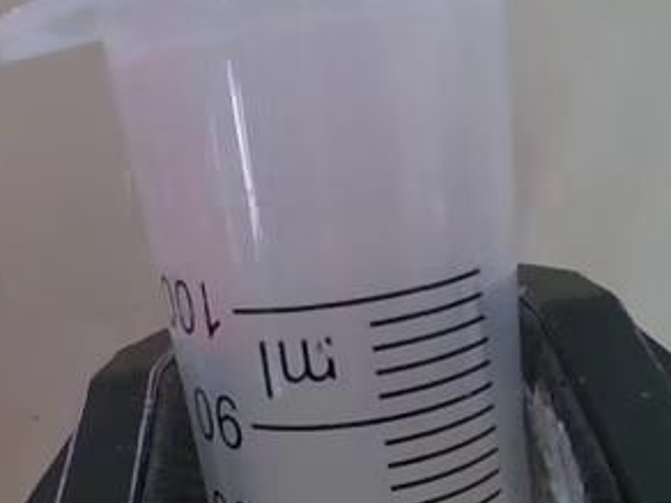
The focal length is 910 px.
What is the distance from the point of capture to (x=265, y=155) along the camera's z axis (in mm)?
71

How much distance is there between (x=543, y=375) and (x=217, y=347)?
2.8cm

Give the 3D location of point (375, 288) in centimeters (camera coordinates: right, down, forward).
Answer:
(0.3, 0.3, 7.3)

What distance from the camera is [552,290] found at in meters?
0.082

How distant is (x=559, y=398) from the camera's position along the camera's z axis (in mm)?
73

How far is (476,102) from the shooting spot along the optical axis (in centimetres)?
7.6

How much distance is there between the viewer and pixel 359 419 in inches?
2.92

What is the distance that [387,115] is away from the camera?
0.236 ft

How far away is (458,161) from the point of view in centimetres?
7.5

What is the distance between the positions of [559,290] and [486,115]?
1.7cm

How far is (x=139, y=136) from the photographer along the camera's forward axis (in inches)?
3.04

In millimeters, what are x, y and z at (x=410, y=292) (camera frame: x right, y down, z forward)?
(6, 3, 74)

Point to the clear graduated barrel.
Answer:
(334, 421)

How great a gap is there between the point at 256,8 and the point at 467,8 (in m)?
0.018

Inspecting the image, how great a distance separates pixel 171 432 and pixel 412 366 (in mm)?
21
